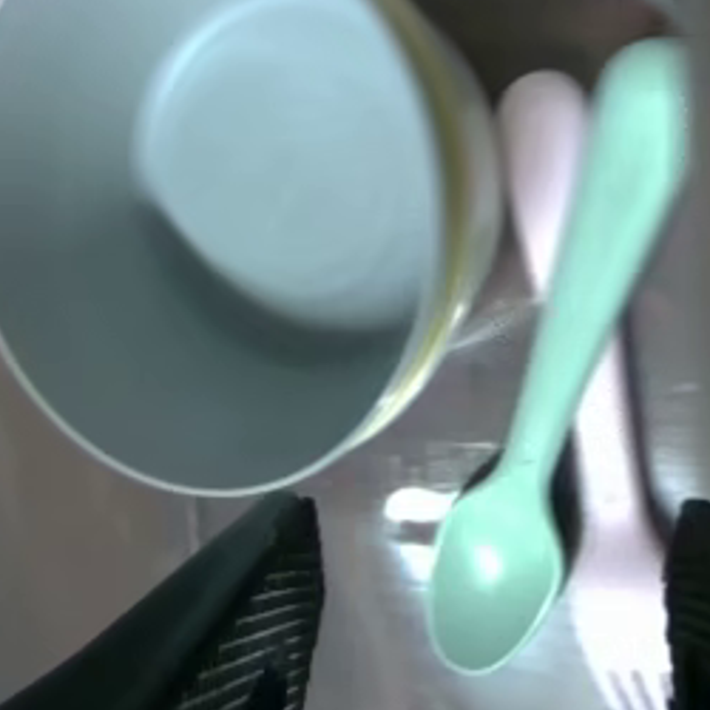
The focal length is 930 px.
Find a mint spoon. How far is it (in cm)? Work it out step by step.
Location: (501, 560)
Opposite edges: (467, 670), (655, 42)
Size in the image = sqrt((655 - 467)**2 + (670 - 42)**2) = 656 px
True size ~ 15.9 cm
Distance = focal length * true size / size in the image = 930 * 15.9 / 656 = 22.5 cm
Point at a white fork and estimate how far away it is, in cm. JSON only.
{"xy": [614, 589], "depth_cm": 22.1}
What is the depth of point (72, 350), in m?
0.211
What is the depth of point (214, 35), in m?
0.214
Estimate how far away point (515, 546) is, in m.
0.220
